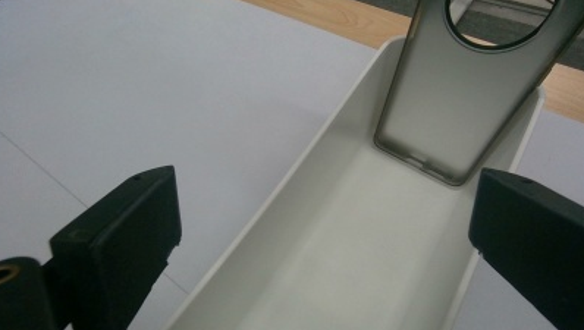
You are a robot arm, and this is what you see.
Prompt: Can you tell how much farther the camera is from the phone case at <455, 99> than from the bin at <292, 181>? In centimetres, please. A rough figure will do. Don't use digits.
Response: four centimetres

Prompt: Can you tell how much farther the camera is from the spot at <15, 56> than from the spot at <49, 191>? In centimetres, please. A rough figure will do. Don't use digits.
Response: ten centimetres

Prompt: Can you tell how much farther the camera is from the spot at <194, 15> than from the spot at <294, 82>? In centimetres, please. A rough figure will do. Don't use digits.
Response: seven centimetres

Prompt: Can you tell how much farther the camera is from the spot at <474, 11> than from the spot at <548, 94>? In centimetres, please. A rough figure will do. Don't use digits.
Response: one hundred three centimetres

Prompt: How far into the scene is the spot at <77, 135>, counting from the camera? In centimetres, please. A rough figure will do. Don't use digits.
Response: thirty-two centimetres

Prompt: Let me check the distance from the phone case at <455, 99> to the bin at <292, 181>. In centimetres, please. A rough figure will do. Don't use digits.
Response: thirteen centimetres

